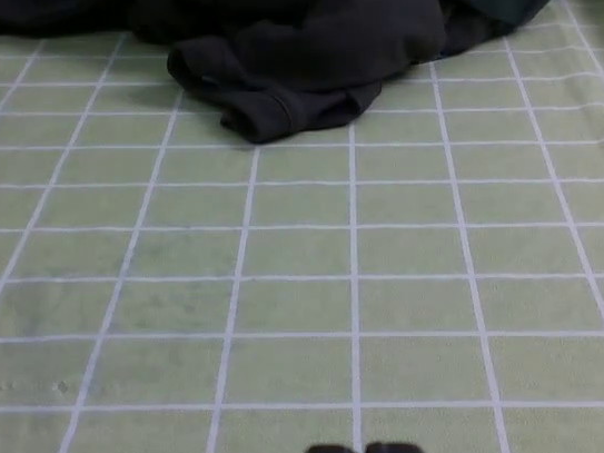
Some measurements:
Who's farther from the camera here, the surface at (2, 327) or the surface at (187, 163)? the surface at (187, 163)
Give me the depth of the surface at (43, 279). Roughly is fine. around 415 millimeters
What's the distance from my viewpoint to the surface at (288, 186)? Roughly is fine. around 471 millimeters
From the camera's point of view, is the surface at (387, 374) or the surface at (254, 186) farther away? the surface at (254, 186)
